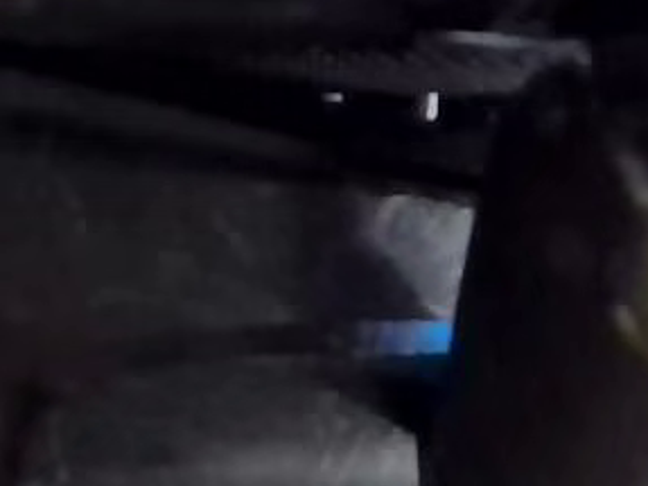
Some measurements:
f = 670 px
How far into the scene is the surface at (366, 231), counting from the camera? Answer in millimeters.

87 mm

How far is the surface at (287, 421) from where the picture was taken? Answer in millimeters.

88 mm

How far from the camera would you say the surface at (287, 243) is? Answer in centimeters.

8.5 cm

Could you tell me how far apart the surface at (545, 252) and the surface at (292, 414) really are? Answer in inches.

1.7 in

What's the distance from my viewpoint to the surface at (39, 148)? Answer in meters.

0.079 m

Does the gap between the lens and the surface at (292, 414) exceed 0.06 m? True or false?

true

